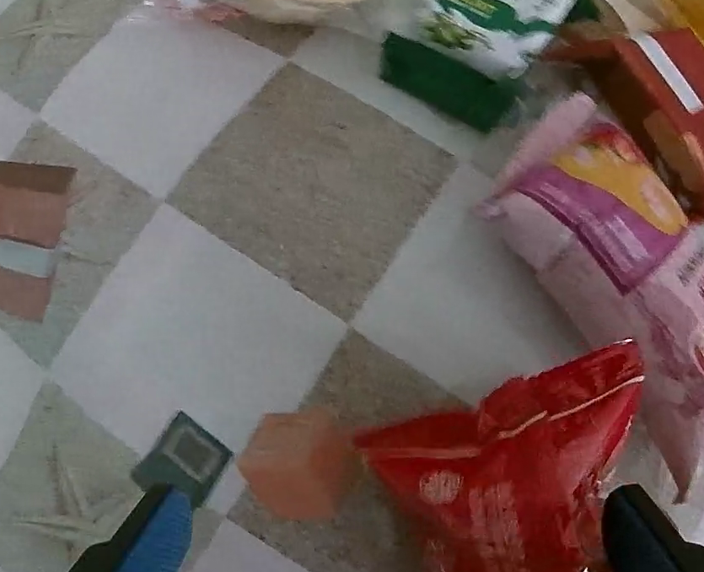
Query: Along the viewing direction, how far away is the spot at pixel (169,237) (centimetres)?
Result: It's 14.2 cm away.
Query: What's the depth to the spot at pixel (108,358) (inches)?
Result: Depth: 5.2 in.
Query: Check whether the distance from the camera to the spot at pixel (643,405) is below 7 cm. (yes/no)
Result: No
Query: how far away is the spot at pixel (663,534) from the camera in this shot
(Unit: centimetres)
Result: It's 7.4 cm away.
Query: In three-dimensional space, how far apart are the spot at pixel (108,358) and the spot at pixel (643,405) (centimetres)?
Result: Around 14.3 cm, point to point.
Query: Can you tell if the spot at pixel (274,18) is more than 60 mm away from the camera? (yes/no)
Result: Yes
